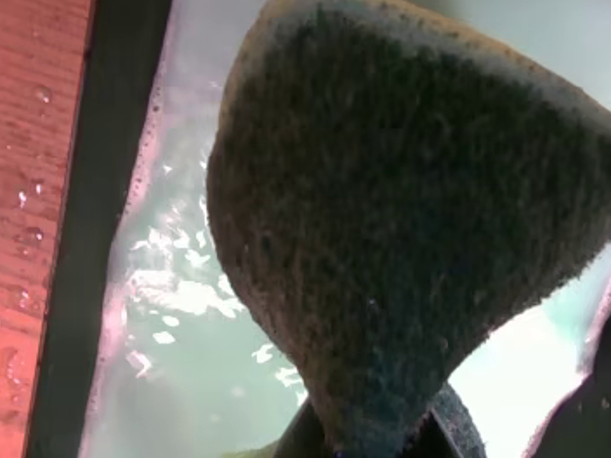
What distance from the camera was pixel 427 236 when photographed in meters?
0.071

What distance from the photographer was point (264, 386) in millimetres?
218

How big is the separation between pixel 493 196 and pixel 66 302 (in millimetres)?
180

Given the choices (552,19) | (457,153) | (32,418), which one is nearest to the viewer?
(457,153)

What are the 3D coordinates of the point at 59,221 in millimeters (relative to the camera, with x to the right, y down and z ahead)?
(-81, -3, 198)

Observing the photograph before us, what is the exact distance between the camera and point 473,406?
0.701ft

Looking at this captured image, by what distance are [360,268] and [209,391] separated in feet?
0.536

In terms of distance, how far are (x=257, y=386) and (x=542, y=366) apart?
10.8 cm

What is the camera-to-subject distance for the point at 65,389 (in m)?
0.225

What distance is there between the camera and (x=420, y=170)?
7.0 cm

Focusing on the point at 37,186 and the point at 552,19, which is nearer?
the point at 552,19

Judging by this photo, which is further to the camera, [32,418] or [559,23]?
[32,418]

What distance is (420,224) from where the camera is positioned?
0.071m

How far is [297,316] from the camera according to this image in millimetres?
78

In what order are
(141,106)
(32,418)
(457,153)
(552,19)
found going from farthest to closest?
(32,418)
(141,106)
(552,19)
(457,153)

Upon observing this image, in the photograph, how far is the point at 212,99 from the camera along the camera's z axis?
0.177 meters

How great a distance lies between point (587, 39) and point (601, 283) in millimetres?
85

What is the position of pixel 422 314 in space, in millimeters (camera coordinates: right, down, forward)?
(15, 11, 73)

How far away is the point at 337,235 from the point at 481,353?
0.152m

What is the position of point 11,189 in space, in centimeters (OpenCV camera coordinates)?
(-9.8, -1.3, 19.9)

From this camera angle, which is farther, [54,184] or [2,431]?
[2,431]

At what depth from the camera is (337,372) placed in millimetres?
75

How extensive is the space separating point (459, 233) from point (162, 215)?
0.140 meters
